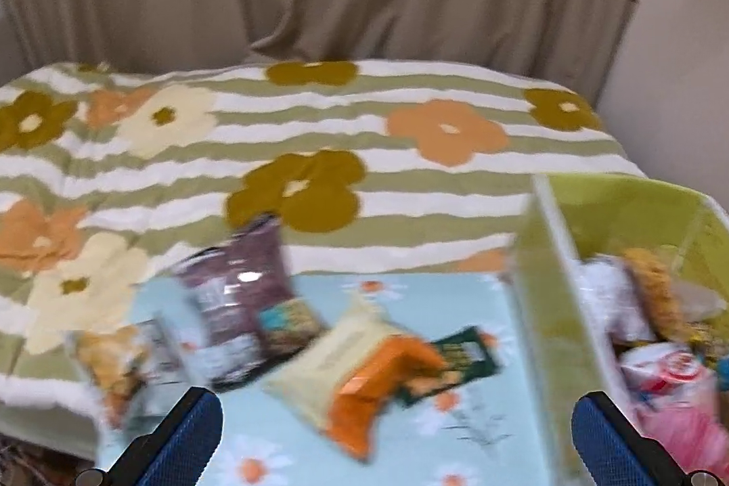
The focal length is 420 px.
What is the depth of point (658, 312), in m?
0.335
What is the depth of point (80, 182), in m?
0.751
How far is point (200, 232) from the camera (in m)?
0.668
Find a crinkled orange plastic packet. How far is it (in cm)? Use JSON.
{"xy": [340, 384], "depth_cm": 30.1}
